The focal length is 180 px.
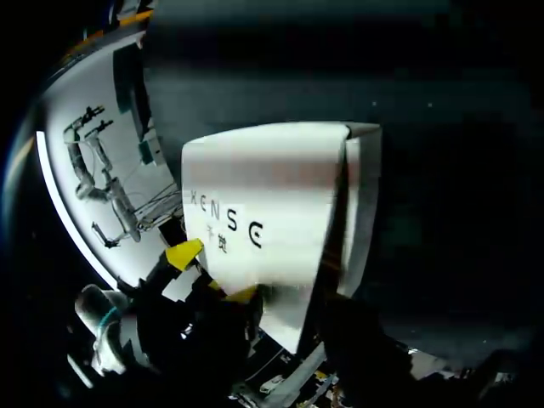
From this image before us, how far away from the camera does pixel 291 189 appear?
7.6cm

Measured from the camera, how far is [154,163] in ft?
6.61

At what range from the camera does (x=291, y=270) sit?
0.277ft

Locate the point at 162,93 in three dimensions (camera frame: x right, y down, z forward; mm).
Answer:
(-277, -284, 259)

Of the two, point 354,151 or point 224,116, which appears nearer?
point 354,151

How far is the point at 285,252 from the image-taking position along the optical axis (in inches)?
3.36

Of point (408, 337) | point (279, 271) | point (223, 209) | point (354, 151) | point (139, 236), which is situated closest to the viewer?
point (354, 151)

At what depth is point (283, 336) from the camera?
0.10m

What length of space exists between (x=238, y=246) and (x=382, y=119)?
11.7cm

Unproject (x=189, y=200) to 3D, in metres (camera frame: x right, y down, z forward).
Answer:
(-0.100, -0.019, 0.170)

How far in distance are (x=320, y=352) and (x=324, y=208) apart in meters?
1.00

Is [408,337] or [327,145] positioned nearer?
[327,145]

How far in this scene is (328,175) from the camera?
0.07 metres

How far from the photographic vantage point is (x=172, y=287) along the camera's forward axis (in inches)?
118.99

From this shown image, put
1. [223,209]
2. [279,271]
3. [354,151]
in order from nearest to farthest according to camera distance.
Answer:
1. [354,151]
2. [279,271]
3. [223,209]

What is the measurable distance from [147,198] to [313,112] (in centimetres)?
299.7

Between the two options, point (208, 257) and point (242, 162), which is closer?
point (242, 162)

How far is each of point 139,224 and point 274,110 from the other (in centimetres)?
174.0

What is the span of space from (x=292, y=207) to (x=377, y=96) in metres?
0.08

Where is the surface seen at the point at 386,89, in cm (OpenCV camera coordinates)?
(5.2, -6.6, 6.2)

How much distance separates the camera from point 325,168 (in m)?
0.07

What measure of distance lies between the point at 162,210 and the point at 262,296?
5.892 ft

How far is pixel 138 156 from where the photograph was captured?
6.131 ft
